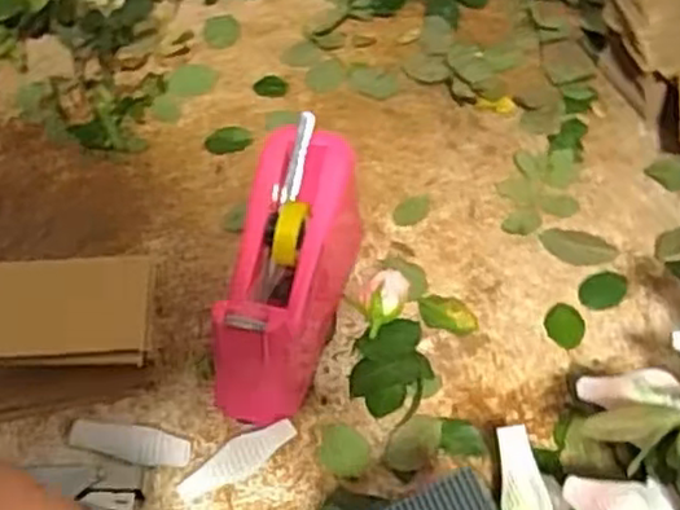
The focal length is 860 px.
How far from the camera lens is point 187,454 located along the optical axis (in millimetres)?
600

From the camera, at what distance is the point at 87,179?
29.96 inches

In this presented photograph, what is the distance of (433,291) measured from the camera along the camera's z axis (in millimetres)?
688

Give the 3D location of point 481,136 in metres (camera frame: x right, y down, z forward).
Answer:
(0.128, -0.108, 0.783)

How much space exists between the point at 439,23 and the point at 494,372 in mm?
373

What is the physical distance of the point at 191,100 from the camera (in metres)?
0.82

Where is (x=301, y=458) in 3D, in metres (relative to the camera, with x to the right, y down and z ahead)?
(-0.027, 0.144, 0.609)

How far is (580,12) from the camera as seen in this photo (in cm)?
87.5

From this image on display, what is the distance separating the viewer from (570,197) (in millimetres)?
742

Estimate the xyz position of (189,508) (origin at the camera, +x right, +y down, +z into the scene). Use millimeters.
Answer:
(-101, 171, 583)

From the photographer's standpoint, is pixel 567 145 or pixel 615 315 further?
pixel 567 145

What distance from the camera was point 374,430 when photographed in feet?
2.04

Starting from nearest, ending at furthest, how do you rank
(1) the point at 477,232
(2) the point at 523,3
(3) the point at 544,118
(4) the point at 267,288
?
(4) the point at 267,288, (1) the point at 477,232, (3) the point at 544,118, (2) the point at 523,3

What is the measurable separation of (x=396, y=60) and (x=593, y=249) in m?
0.27

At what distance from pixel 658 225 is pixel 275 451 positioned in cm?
37.3

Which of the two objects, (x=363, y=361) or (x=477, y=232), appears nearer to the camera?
(x=363, y=361)

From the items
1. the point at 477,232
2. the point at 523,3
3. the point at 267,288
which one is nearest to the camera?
the point at 267,288

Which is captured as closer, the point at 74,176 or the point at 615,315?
the point at 615,315

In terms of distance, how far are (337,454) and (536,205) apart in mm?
282

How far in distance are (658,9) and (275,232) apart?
0.36 metres

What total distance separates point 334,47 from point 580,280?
13.25 inches

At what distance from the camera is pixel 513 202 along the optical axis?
74.2cm

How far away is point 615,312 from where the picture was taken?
0.67 m
